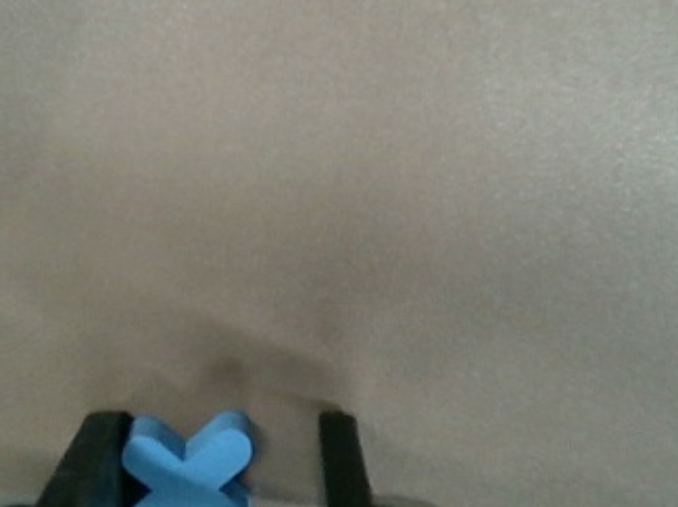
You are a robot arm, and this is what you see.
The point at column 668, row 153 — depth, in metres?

0.153 m, roughly.

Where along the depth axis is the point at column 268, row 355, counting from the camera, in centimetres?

The depth is 15.4 cm.

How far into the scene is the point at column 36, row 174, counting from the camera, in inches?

Roughly 5.5 in from the viewpoint.

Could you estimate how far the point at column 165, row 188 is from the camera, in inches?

It's roughly 5.6 in from the lens.

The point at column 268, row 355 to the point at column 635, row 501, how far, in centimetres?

roughly 8.1 cm

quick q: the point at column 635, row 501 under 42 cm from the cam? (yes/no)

yes

